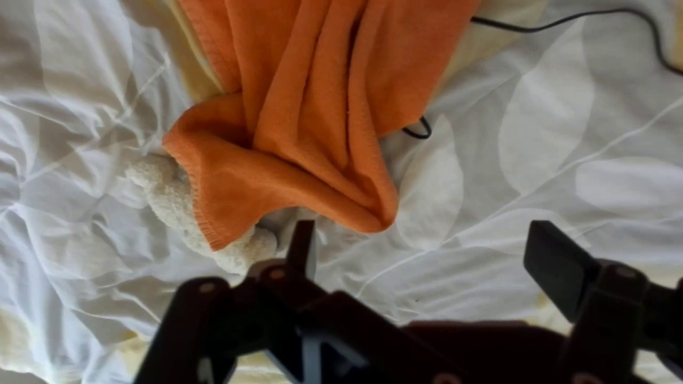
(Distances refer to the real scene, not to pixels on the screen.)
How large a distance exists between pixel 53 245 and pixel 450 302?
0.546 m

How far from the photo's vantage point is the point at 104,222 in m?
0.466

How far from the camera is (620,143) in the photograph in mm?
448

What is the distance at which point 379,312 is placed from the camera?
626 millimetres

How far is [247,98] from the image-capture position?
37.1 centimetres

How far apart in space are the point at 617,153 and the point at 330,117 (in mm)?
341

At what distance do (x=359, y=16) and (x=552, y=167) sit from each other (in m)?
0.295

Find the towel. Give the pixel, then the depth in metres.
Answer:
[314,106], 0.372 metres

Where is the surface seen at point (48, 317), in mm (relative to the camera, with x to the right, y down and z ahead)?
(-422, 177, 558)

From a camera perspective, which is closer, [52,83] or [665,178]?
[52,83]

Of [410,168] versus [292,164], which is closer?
[292,164]

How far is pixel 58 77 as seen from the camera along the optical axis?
0.371 m

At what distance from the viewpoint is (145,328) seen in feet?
1.870

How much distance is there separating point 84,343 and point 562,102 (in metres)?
0.718

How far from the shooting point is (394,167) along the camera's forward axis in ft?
1.529

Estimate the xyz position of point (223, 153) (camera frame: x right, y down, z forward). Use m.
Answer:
(-0.113, -0.038, 0.366)

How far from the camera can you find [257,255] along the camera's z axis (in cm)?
46.0

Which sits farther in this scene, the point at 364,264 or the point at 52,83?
the point at 364,264
